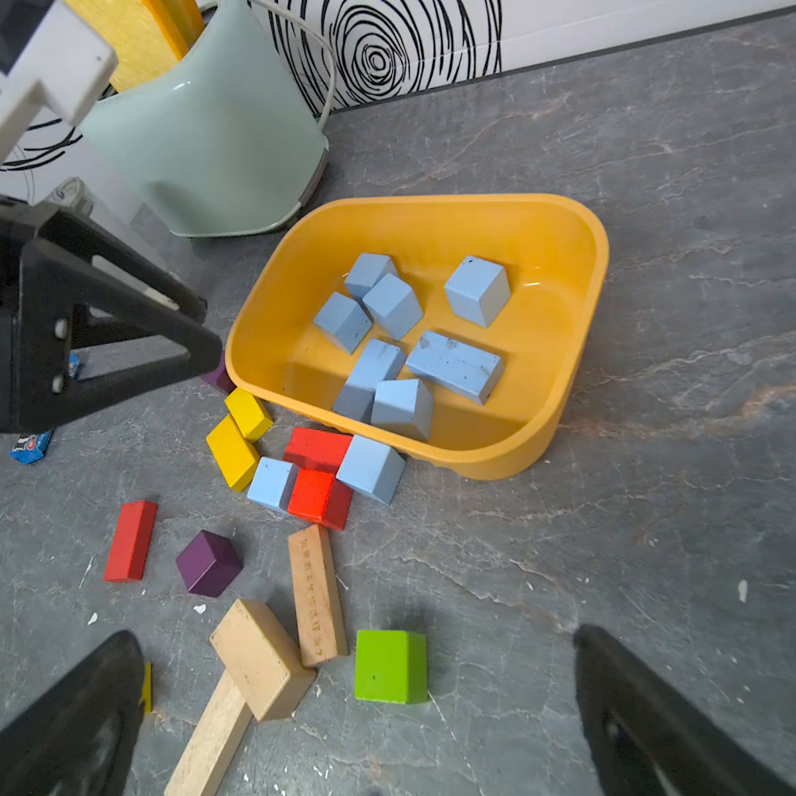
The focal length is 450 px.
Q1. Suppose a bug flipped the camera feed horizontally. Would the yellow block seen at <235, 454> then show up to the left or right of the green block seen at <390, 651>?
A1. right

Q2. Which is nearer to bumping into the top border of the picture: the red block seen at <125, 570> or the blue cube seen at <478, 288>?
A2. the blue cube

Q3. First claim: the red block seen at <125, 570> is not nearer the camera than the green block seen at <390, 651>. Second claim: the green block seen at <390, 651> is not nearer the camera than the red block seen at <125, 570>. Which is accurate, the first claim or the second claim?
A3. the first claim

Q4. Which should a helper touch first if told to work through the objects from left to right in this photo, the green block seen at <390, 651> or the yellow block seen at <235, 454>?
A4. the yellow block

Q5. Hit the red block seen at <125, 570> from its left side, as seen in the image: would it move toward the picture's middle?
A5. yes

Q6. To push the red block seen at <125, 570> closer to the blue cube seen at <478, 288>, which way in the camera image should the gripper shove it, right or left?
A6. right

